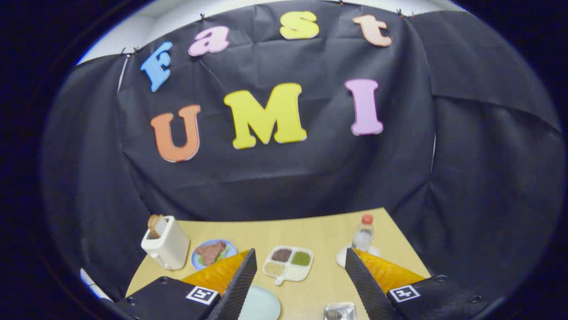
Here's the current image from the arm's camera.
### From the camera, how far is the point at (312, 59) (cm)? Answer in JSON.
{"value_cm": 67.2}

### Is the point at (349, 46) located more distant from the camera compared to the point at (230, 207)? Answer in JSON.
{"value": false}

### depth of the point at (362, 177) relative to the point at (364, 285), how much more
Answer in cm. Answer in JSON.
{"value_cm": 74.6}

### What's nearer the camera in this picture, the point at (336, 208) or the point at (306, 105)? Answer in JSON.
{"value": "point at (306, 105)"}

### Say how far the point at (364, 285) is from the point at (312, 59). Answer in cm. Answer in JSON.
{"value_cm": 86.0}

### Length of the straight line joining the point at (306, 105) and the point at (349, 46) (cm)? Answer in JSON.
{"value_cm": 42.2}

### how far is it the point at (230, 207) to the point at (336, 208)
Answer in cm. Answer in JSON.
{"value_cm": 56.1}

